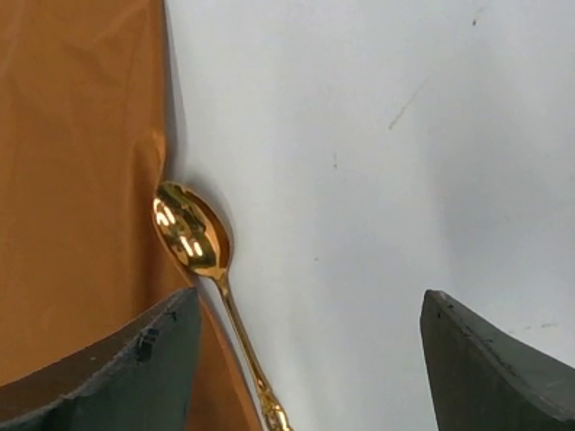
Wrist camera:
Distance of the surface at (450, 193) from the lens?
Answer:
Looks like 296 millimeters.
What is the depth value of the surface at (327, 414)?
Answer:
Close to 325 millimeters.
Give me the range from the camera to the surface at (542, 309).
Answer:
Its depth is about 271 millimeters.
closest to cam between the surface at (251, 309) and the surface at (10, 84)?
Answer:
Should be the surface at (251, 309).
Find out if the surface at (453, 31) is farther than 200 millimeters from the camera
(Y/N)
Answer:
Y
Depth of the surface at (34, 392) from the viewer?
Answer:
Roughly 82 millimeters.
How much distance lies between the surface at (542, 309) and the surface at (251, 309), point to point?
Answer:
About 168 millimeters, straight-line.
